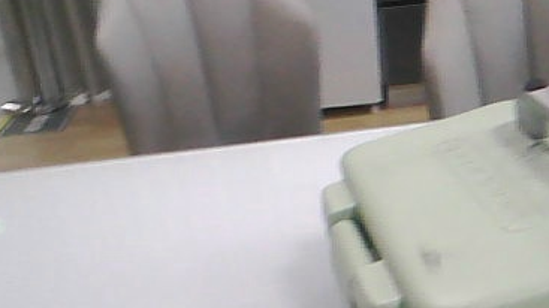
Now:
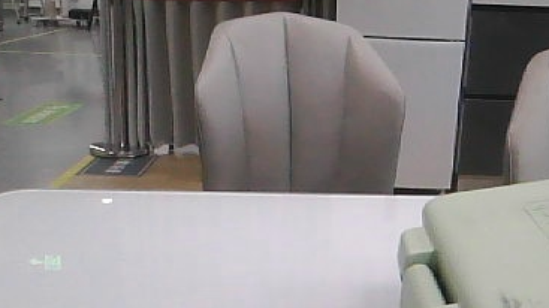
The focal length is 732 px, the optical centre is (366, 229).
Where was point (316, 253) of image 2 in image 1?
[245, 212]
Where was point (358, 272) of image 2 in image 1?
[289, 227]
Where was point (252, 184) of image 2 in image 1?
[174, 133]
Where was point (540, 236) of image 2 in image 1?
[455, 181]
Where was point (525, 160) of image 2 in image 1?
[444, 76]
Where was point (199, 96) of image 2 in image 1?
[102, 49]
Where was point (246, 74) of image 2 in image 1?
[147, 18]
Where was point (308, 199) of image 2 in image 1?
[230, 153]
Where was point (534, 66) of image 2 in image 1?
out of view
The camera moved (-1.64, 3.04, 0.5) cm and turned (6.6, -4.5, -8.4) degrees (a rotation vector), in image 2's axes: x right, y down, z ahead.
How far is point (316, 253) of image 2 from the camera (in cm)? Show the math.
Same point in image 1: (245, 212)
Lens distortion: small
Without the rotation = (245, 212) rotated by (-6.6, 4.5, 8.4) degrees = (301, 283)
Shift in y = 283 - 253 = 30 px
Pixels from centre = 283 - 229 = 54 px
Depth = (focal length · move down - pixels from centre · move ahead) / shift = (732 · 3.04 - 54 · 0.5) / 30 = (2225.28 - 27) / 30 = 2198.28 / 30 = 73.3 cm
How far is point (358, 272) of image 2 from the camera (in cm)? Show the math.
Same point in image 1: (289, 227)
Lens distortion: small
Without the rotation = (289, 227) rotated by (-6.6, 4.5, 8.4) degrees = (341, 304)
Shift in y = 304 - 272 = 32 px
Pixels from centre = 304 - 229 = 75 px
Depth = (focal length · move down - pixels from centre · move ahead) / shift = (732 · 3.04 - 75 · 0.5) / 32 = (2225.28 - 37.5) / 32 = 2187.78 / 32 = 68.4 cm
